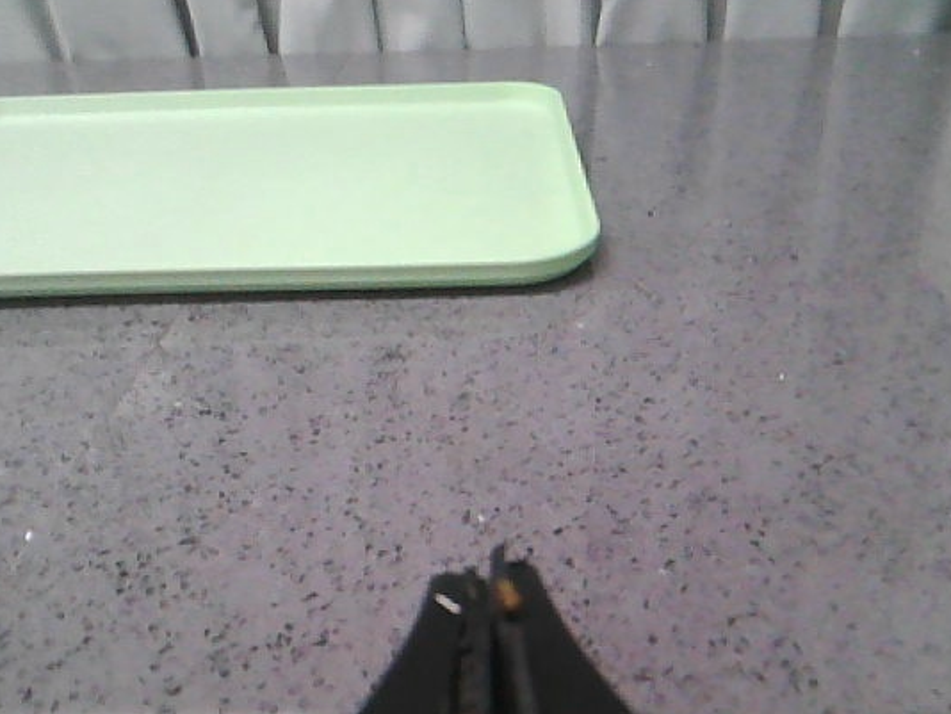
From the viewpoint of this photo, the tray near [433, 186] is 16.8 inches away.
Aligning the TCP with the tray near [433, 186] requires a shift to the left.
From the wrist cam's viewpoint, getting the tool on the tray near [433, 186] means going up.
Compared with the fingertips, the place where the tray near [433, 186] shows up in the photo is higher.
